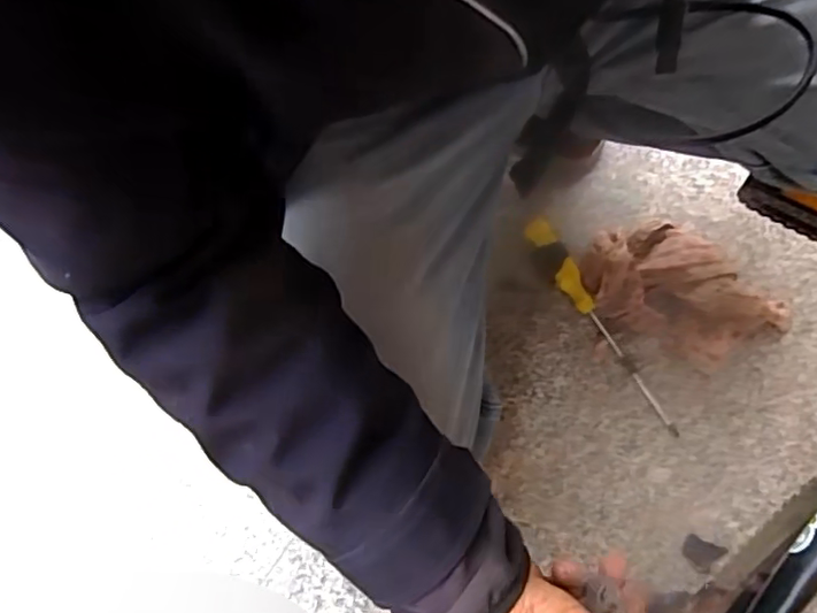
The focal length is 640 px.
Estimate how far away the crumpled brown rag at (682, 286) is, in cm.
63.0
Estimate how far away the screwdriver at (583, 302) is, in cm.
63.1
